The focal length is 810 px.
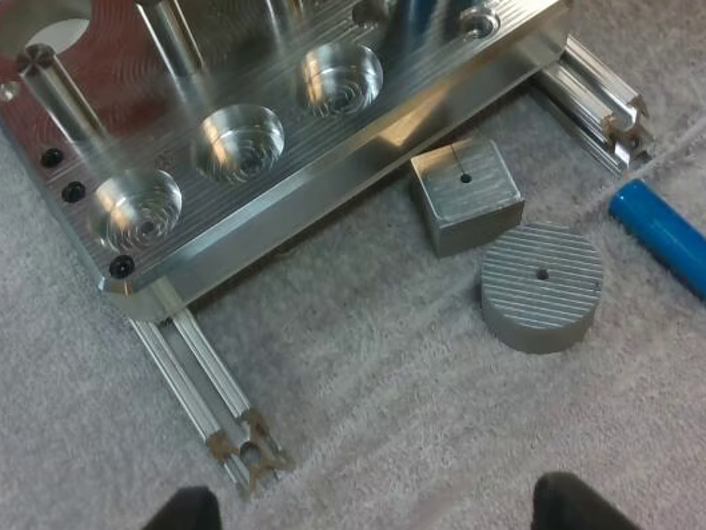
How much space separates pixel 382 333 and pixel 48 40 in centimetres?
22.7

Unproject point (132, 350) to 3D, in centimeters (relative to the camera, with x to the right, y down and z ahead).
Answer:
(-10.2, 4.0, 37.5)

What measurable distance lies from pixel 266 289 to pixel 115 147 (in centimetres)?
9.2

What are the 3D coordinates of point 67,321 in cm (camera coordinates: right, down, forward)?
(-13.6, 2.7, 38.6)

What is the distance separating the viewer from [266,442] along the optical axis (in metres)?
0.337

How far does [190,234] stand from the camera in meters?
0.333

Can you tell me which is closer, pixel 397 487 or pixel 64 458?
pixel 397 487

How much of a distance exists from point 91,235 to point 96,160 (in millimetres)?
37

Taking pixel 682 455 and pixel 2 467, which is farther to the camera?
pixel 2 467

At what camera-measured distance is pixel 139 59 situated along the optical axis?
14.86 inches

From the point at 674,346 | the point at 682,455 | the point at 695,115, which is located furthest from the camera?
the point at 695,115

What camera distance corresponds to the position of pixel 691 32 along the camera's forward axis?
1.367 feet

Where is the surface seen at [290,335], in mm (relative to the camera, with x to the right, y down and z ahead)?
(-29, 32, 368)

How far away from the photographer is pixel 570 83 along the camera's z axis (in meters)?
0.384

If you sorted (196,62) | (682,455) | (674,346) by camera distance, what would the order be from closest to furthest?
(682,455) < (674,346) < (196,62)

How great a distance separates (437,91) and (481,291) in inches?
3.55

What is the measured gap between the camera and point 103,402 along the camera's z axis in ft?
1.197

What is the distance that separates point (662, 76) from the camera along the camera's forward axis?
40.7 centimetres

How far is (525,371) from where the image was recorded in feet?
1.140

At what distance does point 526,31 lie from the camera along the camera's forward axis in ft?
1.191

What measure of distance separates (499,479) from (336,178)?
0.144 m

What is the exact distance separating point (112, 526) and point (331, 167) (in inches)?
6.98

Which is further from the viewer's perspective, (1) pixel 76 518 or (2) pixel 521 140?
(2) pixel 521 140
